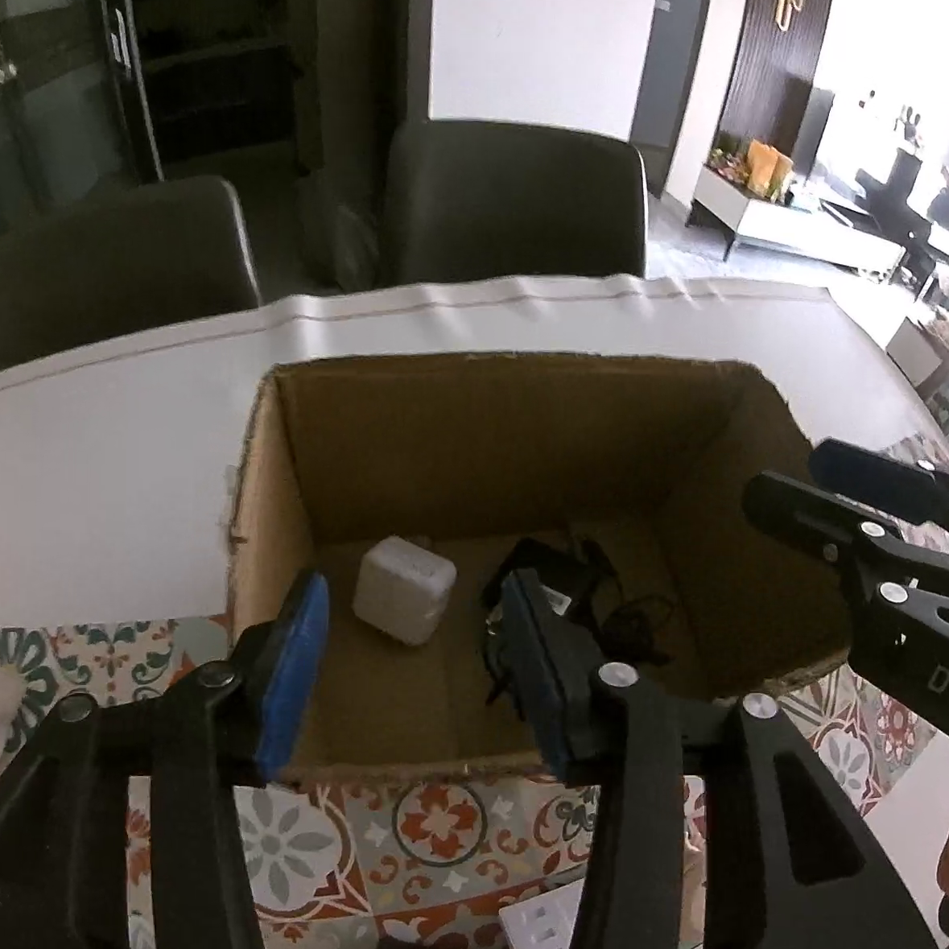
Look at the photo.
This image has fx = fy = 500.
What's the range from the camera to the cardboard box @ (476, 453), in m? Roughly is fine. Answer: 0.24 metres.
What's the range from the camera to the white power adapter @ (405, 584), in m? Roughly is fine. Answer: 0.24 metres.
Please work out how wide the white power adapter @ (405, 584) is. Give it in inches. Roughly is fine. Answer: 2 inches.
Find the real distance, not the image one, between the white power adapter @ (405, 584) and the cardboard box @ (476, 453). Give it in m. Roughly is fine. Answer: 0.07 metres.
